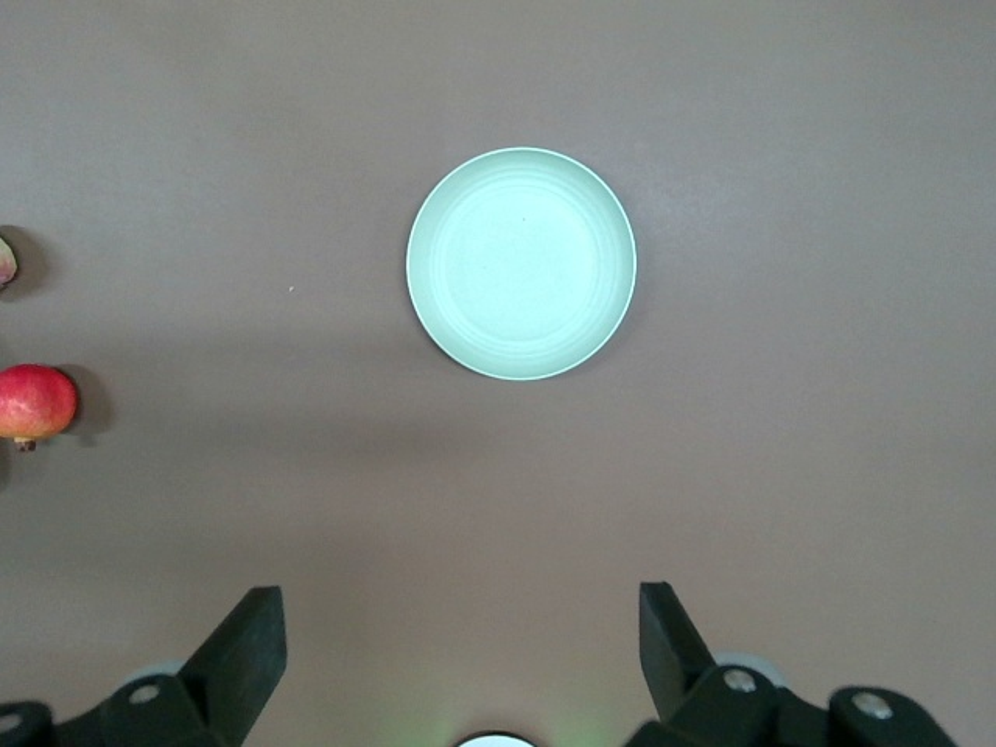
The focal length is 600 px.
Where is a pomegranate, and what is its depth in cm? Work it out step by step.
Location: (36, 392)
Opposite edges: (38, 364), (38, 439)
Size in pixels = 439 - 364 = 75 px
Physical size ≈ 7.5 cm
Distance from the camera = focal length · physical size / size in pixels = 600 · 7.5 / 75 = 60.0 cm
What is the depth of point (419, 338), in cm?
62.5
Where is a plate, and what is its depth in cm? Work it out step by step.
Location: (520, 241)
Opposite edges: (521, 148), (521, 378)
Size in pixels = 378 - 148 = 230 px
Physical size ≈ 22.5 cm
Distance from the camera = focal length · physical size / size in pixels = 600 · 22.5 / 230 = 58.7 cm
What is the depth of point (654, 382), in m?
0.625
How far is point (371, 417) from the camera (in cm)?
64.1
